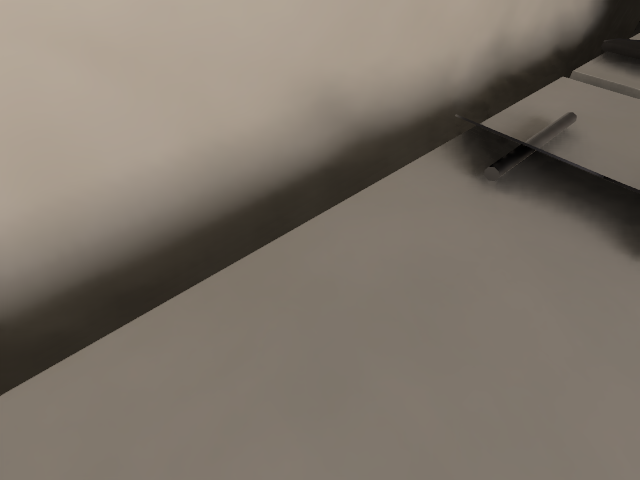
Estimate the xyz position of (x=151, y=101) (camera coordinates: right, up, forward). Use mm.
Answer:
(-171, 141, 373)

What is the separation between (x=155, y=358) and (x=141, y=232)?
9.92 inches

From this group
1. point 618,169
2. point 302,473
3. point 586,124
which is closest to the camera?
point 302,473

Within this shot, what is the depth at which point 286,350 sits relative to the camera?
0.805 ft

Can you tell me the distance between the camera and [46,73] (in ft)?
1.000

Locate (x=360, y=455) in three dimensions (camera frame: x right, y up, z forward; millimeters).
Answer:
(22, -118, 202)

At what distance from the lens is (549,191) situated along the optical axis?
37.8 centimetres

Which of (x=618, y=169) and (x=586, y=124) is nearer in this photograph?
(x=618, y=169)

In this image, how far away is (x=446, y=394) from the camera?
0.226 meters

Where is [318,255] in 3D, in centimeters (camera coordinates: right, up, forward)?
(-0.1, -1.3, 30.7)

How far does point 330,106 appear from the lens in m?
0.551

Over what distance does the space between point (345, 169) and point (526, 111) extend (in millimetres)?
291

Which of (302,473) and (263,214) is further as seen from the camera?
(263,214)

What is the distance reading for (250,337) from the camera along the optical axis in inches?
9.91

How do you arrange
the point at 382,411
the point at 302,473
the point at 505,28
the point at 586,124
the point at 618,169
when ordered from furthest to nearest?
the point at 505,28, the point at 586,124, the point at 618,169, the point at 382,411, the point at 302,473

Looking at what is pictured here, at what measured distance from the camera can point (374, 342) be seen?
251 millimetres

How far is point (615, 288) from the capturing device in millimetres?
289

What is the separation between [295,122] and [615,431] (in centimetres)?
46.3

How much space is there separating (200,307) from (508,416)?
21.3 cm

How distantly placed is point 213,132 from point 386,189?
22.1cm

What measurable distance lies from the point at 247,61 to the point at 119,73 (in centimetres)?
14.0

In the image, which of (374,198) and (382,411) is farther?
(374,198)

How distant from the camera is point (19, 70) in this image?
29.2 cm
